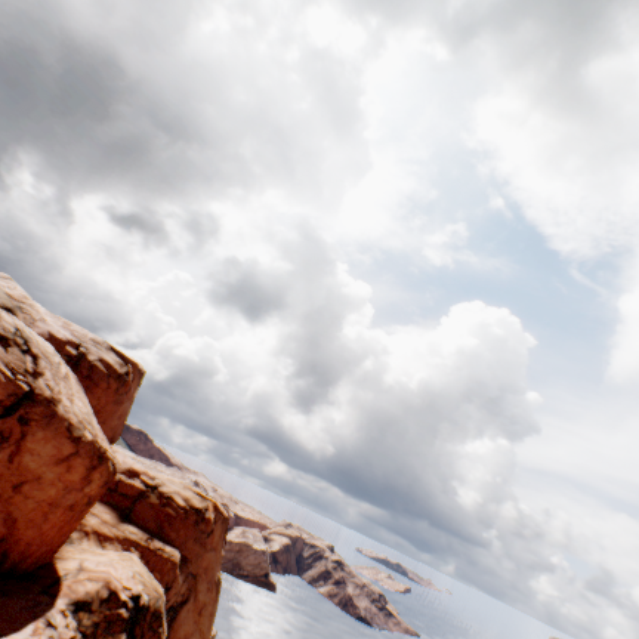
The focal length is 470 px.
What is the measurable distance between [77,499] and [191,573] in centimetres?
2194

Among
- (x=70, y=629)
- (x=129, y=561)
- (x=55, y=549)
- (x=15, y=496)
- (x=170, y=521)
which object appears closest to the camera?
(x=70, y=629)

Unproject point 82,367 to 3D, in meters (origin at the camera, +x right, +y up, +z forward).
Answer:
(-17.81, -3.41, 37.56)

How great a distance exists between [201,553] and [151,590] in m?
18.9

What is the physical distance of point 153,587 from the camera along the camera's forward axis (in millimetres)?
33218

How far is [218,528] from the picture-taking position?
178ft

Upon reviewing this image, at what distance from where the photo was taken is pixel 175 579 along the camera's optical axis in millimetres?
44720

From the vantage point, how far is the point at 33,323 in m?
35.3

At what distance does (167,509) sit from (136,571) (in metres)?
15.0

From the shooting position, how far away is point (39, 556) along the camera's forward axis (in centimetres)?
3050

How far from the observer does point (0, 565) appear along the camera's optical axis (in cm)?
2858

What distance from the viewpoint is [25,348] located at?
99.9 feet

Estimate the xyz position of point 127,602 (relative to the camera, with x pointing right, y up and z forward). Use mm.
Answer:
(-11040, -16344, 29943)

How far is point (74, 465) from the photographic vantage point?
31.1 metres

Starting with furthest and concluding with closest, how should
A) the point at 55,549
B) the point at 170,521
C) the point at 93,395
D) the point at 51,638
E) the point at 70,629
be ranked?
the point at 170,521, the point at 93,395, the point at 55,549, the point at 70,629, the point at 51,638

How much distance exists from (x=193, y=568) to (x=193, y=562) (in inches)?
28.1

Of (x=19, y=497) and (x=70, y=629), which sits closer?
(x=70, y=629)

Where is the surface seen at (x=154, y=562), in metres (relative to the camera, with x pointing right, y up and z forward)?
(-14.07, -20.78, 43.92)

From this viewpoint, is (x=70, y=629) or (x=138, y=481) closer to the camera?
(x=70, y=629)

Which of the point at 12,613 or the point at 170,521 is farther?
the point at 170,521

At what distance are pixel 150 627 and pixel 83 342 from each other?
67.8 ft

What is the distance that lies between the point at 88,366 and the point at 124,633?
59.8ft

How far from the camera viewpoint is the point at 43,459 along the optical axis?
2967cm
